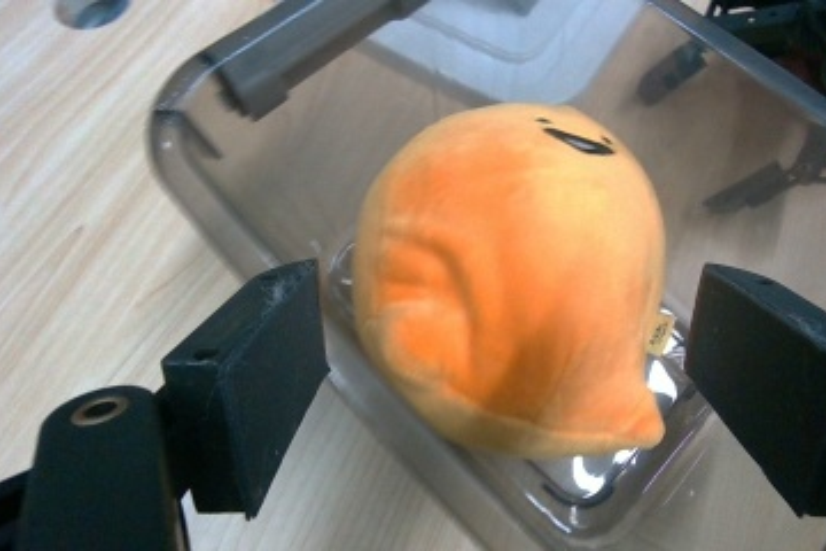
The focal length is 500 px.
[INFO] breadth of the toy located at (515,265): 10.9 cm
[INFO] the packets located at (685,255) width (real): packets not visible
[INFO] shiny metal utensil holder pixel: no shiny metal utensil holder in this image
